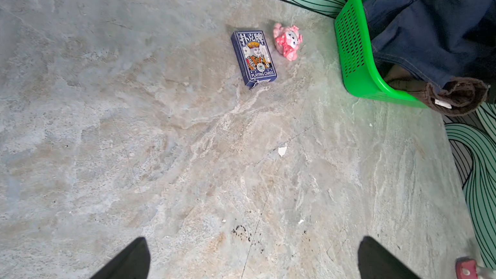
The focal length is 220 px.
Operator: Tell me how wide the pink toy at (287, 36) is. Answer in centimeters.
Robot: 5.1 cm
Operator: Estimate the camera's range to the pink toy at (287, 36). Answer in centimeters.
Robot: 39.5 cm
